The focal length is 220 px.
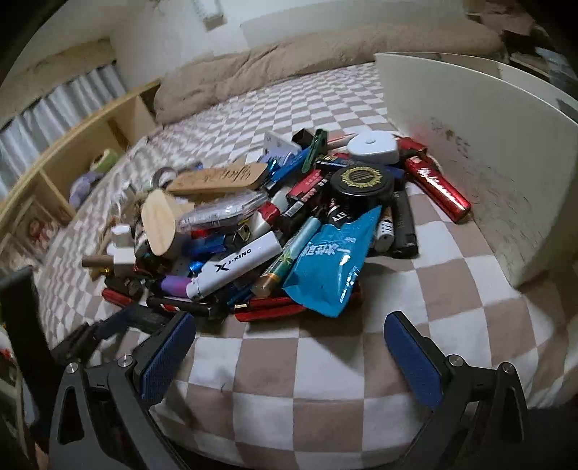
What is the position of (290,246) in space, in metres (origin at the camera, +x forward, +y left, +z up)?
(0.151, 0.001, 0.002)

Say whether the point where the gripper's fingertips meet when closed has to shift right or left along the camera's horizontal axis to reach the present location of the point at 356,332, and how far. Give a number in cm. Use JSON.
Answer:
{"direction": "right", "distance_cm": 3.7}

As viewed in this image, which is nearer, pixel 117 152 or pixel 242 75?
pixel 242 75

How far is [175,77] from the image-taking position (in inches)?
30.38

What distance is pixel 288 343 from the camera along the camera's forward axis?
13.0cm

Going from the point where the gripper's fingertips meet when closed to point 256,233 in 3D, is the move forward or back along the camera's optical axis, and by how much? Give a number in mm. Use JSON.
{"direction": "forward", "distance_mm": 40}

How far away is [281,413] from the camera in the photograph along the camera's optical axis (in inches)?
4.04

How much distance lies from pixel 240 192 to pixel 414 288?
0.18m

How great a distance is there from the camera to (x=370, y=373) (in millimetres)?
102

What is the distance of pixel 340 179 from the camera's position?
161mm

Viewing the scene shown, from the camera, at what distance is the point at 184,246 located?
0.20 m

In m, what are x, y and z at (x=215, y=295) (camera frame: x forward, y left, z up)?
(0.149, 0.053, -0.033)

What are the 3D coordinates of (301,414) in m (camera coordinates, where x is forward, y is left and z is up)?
(0.099, -0.006, -0.092)

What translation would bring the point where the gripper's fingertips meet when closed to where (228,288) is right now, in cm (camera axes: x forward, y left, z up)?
(2.6, 4.7, 0.8)

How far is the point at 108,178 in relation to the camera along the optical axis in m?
0.65

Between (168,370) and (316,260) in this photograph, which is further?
(316,260)

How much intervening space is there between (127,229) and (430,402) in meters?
0.33

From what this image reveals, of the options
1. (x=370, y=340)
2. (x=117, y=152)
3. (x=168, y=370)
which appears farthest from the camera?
(x=117, y=152)

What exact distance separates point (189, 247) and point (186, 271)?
0.03m

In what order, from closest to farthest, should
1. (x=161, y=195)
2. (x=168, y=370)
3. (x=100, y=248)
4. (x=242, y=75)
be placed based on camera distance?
1. (x=168, y=370)
2. (x=161, y=195)
3. (x=100, y=248)
4. (x=242, y=75)

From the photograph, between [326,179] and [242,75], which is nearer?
[326,179]

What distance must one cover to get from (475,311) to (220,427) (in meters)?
0.17

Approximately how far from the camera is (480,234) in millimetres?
125

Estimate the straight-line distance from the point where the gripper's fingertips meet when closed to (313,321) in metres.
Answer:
0.02

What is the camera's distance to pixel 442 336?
98 mm

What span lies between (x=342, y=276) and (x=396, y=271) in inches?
2.13

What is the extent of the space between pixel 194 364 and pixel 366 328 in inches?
4.82
